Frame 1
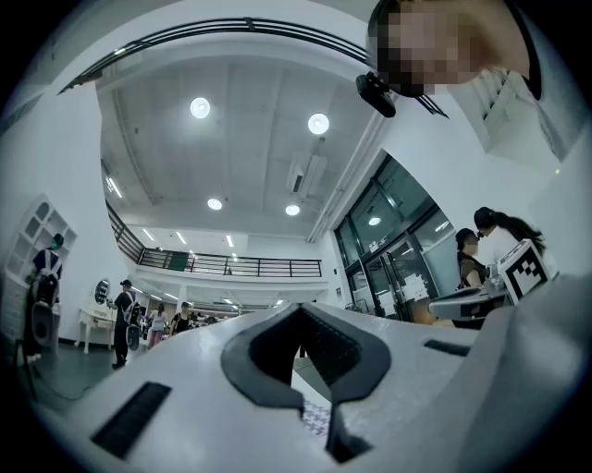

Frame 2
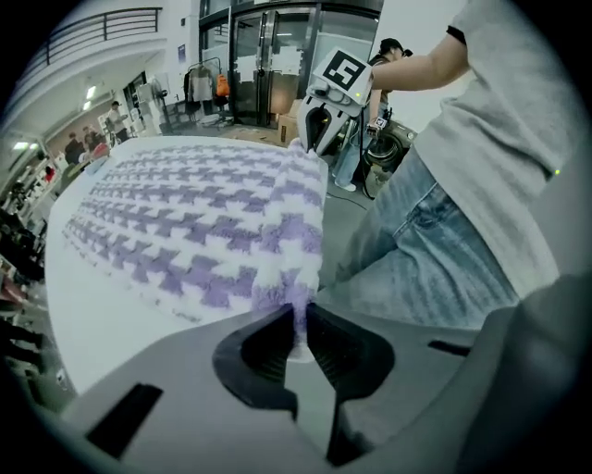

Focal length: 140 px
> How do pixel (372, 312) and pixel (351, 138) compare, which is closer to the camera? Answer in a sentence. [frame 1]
The nearer to the camera, of pixel (372, 312) and pixel (351, 138), is pixel (351, 138).
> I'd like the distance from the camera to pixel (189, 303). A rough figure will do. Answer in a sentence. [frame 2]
From the lens, pixel (189, 303) is about 0.1 m away.
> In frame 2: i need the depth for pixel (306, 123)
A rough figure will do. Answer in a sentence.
The range from the camera to pixel (306, 123) is 0.2 m.
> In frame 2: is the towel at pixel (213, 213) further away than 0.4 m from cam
nope
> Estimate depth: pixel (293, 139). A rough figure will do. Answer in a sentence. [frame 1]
Pixel (293, 139) is at a depth of 3.8 m.
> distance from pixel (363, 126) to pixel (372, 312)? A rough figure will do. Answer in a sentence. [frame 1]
The 3D distance between pixel (363, 126) and pixel (372, 312) comes to 6.6 m.
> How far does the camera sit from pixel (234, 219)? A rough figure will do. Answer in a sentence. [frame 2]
The depth of pixel (234, 219) is 0.2 m.
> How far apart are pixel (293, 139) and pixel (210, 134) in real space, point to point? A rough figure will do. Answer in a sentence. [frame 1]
The vector from pixel (293, 139) to pixel (210, 134) has a length of 2.6 m.
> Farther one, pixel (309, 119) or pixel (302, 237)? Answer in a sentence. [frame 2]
When pixel (309, 119) and pixel (302, 237) are compared by camera distance, the farther is pixel (309, 119).
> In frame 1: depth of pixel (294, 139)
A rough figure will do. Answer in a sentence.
The depth of pixel (294, 139) is 3.8 m.
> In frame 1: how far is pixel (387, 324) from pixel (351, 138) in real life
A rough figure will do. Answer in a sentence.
Taking depth into account, pixel (351, 138) and pixel (387, 324) are 5.2 m apart.
